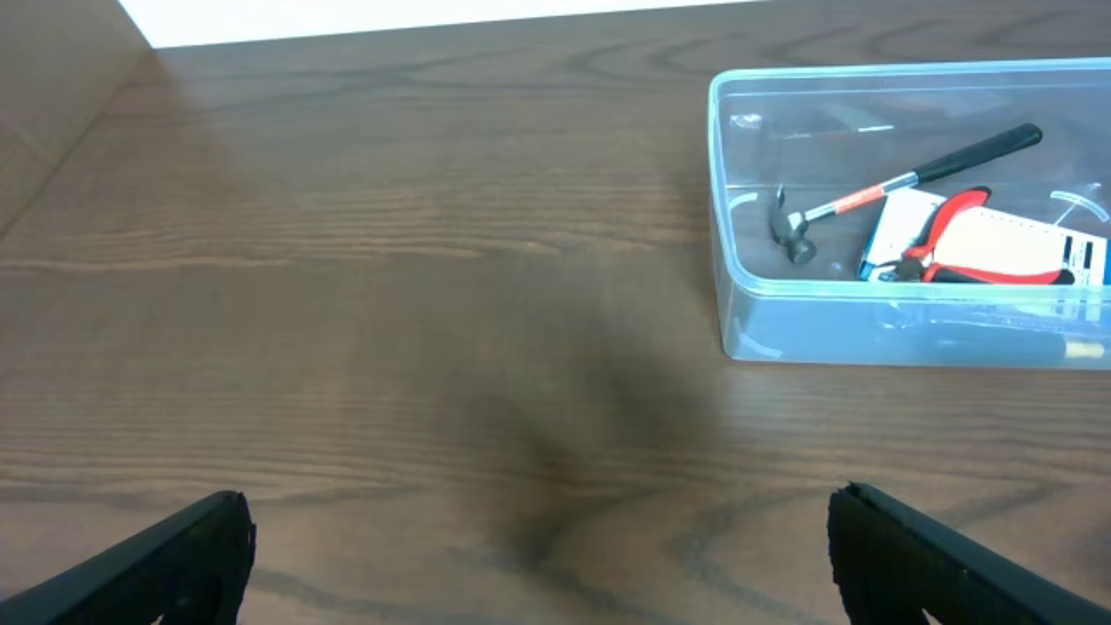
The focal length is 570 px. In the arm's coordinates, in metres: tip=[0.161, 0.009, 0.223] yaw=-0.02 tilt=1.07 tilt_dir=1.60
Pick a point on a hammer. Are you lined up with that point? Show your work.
Hammer: at (1019, 138)
Spot straight below the gripper: below the image
Gap right in the image ≈ 0.295 m
Gap up in the image ≈ 0.288 m
Image right, in the arm's axes = (cos(yaw), sin(yaw)) = (cos(-0.02), sin(-0.02)) = (1.000, -0.020)
Image up, in the arm's axes = (-sin(yaw), cos(yaw)) = (0.020, 1.000)
Move = gap right × image right + gap up × image up = 0.295 × (1.000, -0.020) + 0.288 × (0.020, 1.000) = (0.301, 0.282) m
Goal = tip + move = (0.161, 0.009) + (0.301, 0.282) = (0.462, 0.291) m
Length of the move = √(0.301² + 0.282²) = 0.412 m
Lined up (within 0.02 m)? 0.412 ≥ 0.02, so no
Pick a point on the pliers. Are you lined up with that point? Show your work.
Pliers: at (915, 269)
Spot straight below the gripper: below the image
Gap right in the image ≈ 0.211 m
Gap up in the image ≈ 0.203 m
Image right, in the arm's axes = (cos(yaw), sin(yaw)) = (cos(-0.02), sin(-0.02)) = (1.000, -0.020)
Image up, in the arm's axes = (-sin(yaw), cos(yaw)) = (0.020, 1.000)
Move = gap right × image right + gap up × image up = 0.211 × (1.000, -0.020) + 0.203 × (0.020, 1.000) = (0.215, 0.199) m
Goal = tip + move = (0.161, 0.009) + (0.215, 0.199) = (0.376, 0.208) m
Length of the move = √(0.215² + 0.199²) = 0.293 m
Lined up (within 0.02 m)? 0.293 ≥ 0.02, so no
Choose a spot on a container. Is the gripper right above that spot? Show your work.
Container: at (820, 129)
Spot straight below the gripper: below the image
Gap right in the image ≈ 0.172 m
Gap up in the image ≈ 0.315 m
Image right, in the arm's axes = (cos(yaw), sin(yaw)) = (cos(-0.02), sin(-0.02)) = (1.000, -0.020)
Image up, in the arm's axes = (-sin(yaw), cos(yaw)) = (0.020, 1.000)
Move = gap right × image right + gap up × image up = 0.172 × (1.000, -0.020) + 0.315 × (0.020, 1.000) = (0.178, 0.312) m
Goal = tip + move = (0.161, 0.009) + (0.178, 0.312) = (0.339, 0.321) m
Length of the move = √(0.178² + 0.312²) = 0.359 m
Lined up (within 0.02 m)? 0.359 ≥ 0.02, so no
